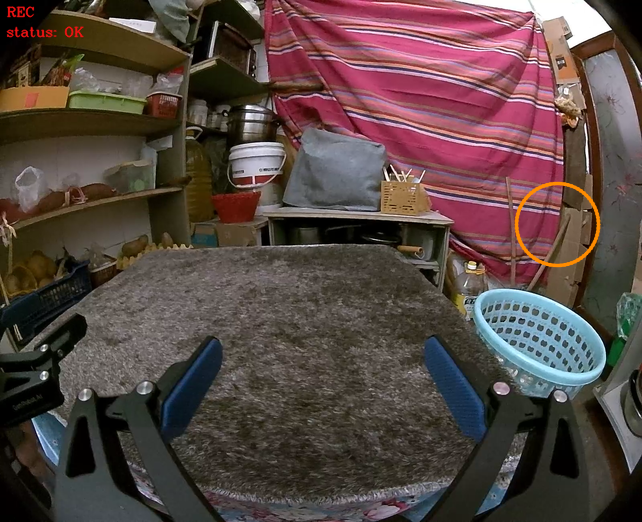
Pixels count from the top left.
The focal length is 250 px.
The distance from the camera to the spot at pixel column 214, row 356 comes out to 97 millimeters.
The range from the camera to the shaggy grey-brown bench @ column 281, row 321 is 320 millimeters.
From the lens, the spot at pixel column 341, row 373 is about 227 millimeters away.
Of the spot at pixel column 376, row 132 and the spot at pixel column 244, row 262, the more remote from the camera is the spot at pixel column 376, row 132.
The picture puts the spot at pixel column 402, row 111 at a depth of 1081 millimeters.
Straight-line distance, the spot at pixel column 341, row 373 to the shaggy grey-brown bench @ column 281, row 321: 123 millimeters.
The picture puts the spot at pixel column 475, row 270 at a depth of 1048 millimeters.
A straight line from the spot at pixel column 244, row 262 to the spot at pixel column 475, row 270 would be 1053 millimeters long.
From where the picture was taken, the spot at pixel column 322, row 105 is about 1142 millimeters away.
